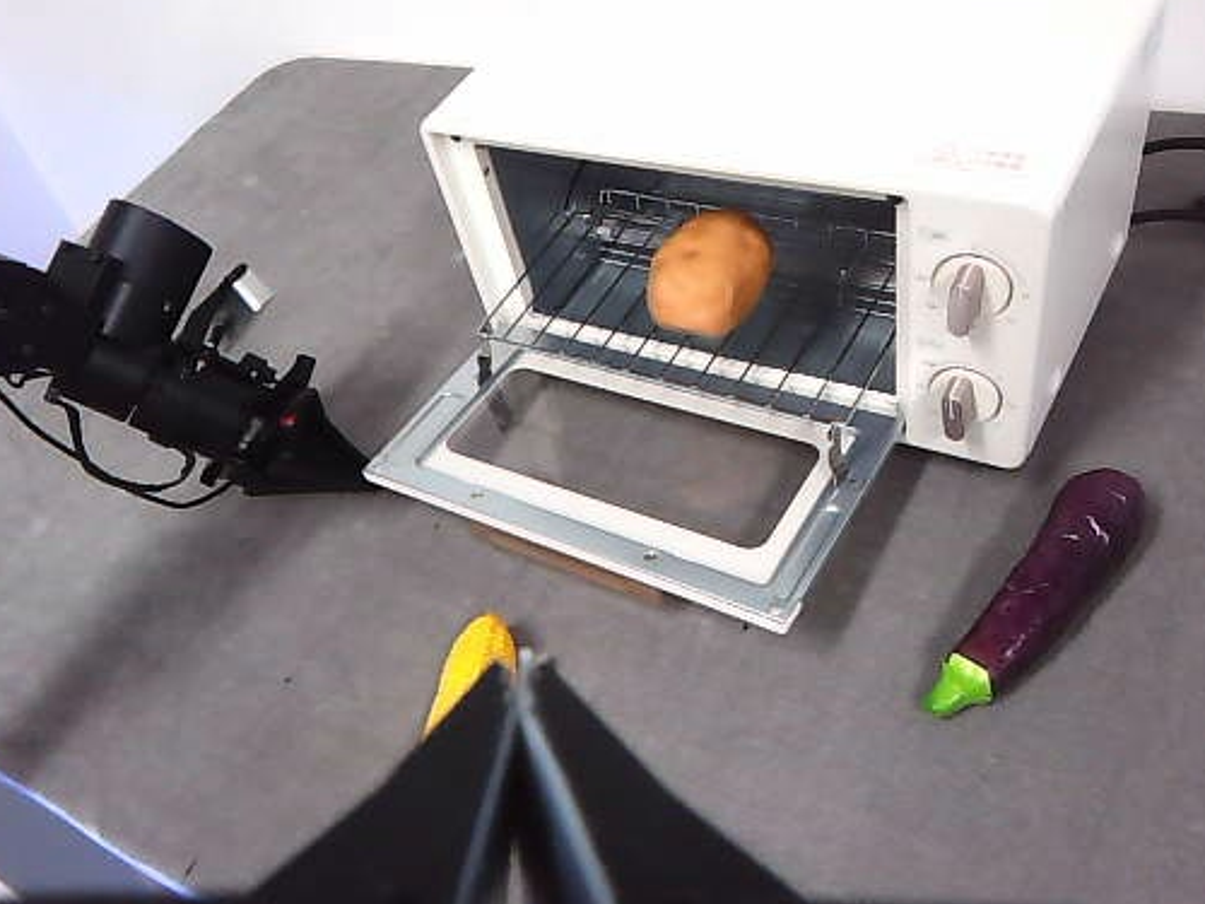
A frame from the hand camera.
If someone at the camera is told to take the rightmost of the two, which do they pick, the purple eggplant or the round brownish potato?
the purple eggplant
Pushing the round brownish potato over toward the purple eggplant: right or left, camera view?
right
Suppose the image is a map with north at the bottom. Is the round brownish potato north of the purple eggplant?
no
